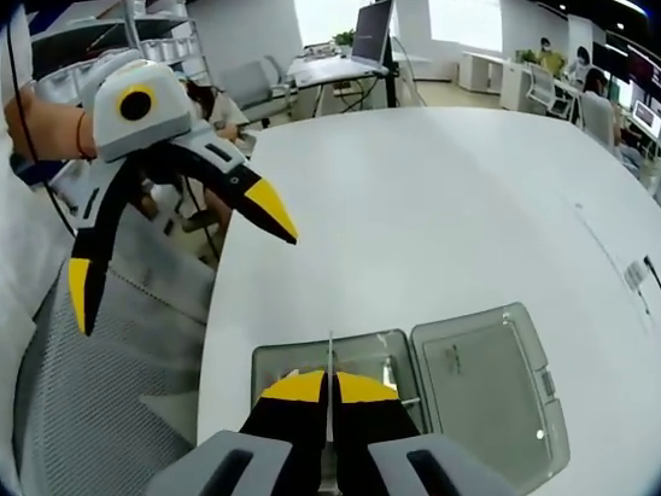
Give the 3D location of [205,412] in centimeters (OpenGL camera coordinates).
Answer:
(-12.0, -15.5, -18.4)

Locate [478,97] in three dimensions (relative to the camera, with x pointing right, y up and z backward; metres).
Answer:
(2.409, 2.505, -3.125)

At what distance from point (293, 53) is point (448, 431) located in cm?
440.0

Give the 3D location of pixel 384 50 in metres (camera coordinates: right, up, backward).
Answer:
(0.151, 0.564, -0.551)

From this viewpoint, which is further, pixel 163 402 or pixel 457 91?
pixel 457 91

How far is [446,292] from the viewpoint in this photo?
0.238m

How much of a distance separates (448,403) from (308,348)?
11.4 cm

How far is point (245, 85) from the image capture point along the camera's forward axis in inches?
86.62

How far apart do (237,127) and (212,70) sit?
2.835m

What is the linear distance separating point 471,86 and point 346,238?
4.721 metres

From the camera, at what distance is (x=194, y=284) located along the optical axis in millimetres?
279

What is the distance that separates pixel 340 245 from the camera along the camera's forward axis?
30.3 centimetres

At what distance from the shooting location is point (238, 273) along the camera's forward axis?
298 mm

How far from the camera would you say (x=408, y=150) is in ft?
1.464

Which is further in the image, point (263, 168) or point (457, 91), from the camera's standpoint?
point (457, 91)

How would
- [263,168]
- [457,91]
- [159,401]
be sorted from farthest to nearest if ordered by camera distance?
[457,91] → [263,168] → [159,401]

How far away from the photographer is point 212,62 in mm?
2646

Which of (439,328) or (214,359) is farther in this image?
(214,359)

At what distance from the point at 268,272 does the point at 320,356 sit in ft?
0.455

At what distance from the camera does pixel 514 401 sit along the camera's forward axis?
0.132 metres

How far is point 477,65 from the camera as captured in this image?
116.18 inches

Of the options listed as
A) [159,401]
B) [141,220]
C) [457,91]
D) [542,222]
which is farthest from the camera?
[457,91]

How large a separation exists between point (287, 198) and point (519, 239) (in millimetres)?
341
